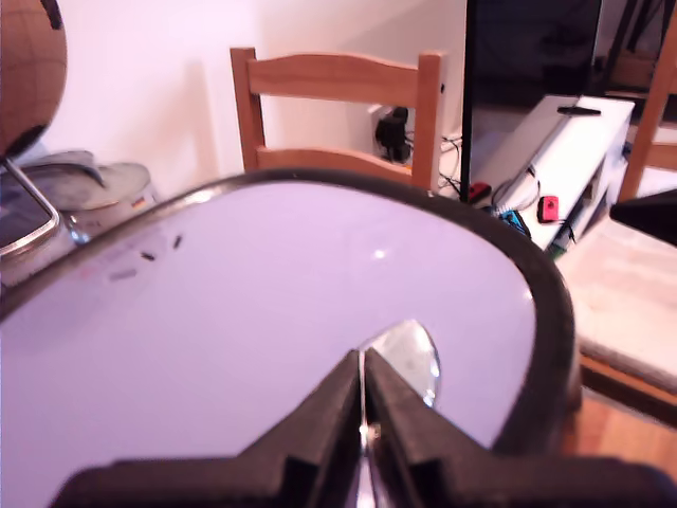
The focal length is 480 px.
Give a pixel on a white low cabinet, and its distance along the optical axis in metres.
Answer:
[570,138], 1.175 metres

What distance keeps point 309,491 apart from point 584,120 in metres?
1.389

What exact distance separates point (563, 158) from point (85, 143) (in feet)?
3.181

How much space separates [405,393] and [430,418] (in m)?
0.012

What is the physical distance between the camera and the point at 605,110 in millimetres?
1278

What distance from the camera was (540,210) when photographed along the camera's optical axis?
3.006ft

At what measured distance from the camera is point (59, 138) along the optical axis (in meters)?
0.518

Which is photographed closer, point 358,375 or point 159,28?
point 358,375

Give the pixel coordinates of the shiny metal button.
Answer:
(407, 355)

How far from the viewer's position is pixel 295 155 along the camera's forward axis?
0.605 metres

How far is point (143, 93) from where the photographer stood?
0.579m

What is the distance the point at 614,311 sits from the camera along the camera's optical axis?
653mm

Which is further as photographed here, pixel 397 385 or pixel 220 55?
pixel 220 55

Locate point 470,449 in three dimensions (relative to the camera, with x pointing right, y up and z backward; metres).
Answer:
(0.022, -0.034, -0.082)

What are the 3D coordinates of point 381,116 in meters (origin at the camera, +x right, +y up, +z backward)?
(0.078, 0.272, -0.966)

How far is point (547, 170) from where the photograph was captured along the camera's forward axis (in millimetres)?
1053

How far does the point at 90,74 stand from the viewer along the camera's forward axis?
0.525 metres

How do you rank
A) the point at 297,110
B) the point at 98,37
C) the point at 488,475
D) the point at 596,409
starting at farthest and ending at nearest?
1. the point at 297,110
2. the point at 98,37
3. the point at 596,409
4. the point at 488,475

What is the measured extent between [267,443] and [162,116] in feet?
1.968
